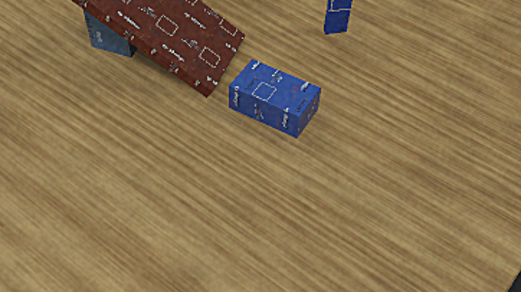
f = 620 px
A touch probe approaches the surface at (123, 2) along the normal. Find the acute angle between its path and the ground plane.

Around 60°.

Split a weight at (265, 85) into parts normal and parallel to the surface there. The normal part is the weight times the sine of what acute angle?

Around 90°.

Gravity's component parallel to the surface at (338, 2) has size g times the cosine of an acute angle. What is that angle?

Around 0°.

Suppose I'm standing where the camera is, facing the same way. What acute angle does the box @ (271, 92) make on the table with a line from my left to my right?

Around 30°.

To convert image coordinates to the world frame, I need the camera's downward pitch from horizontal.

Around 50°.

